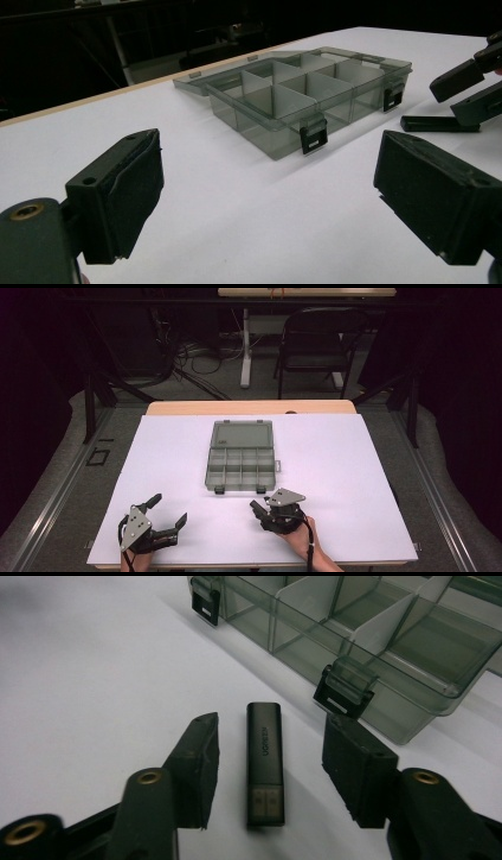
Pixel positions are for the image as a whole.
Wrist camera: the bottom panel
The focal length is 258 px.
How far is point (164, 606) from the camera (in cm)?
20.7
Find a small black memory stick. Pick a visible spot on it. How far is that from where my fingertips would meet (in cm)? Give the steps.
Where the fingertips would meet: pixel (270, 733), depth ≈ 11.2 cm
Small black memory stick: pixel (264, 764), depth ≈ 11.7 cm
Ahead = object depth - fingertip depth = 11.7 - 11.2 = 0.5 cm
Right of the fingertips ≈ -0.2 cm
Down from the fingertips ≈ 1.5 cm
Straight-line distance = √(ahead² + right² + down²) = √(0.5² + (-0.2)² + 1.5²) = 1.6 cm
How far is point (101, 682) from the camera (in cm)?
15.7
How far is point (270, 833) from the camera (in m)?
0.11
